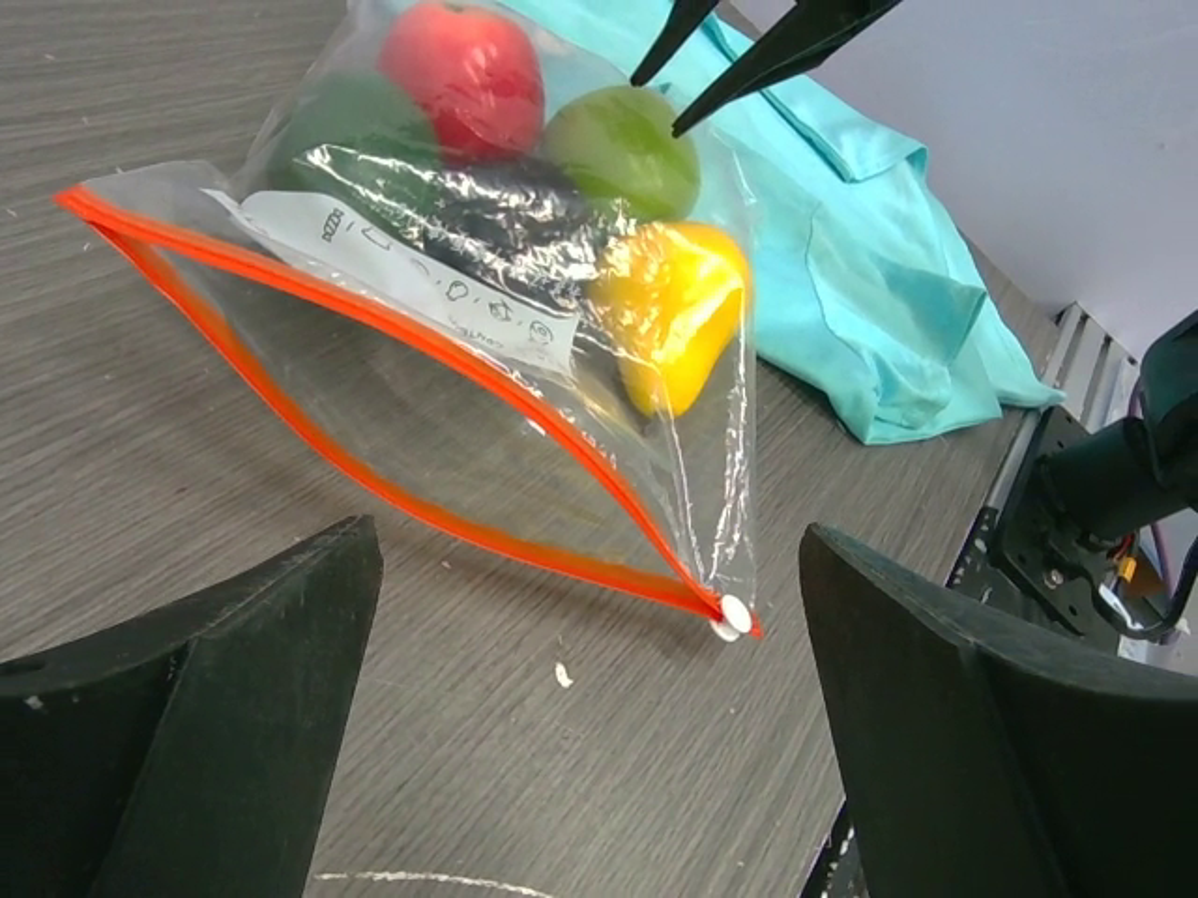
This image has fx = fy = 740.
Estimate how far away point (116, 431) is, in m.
0.233
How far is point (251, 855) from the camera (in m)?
0.094
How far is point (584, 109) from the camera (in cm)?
33.8
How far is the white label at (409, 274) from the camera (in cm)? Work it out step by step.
Real size ~ 12.5 cm
Opposite edges: (244, 200), (571, 348)
Apparent size = sqrt((571 - 244)**2 + (348 - 200)**2) = 359 px
Distance = focal length * real size / apparent size = 740 * 12.5 / 359 = 25.8 cm
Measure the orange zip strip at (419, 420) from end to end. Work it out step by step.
Real size ~ 23.7 cm
Opposite edges: (71, 189), (718, 619)
Apparent size = sqrt((718 - 71)**2 + (619 - 189)**2) = 777 px
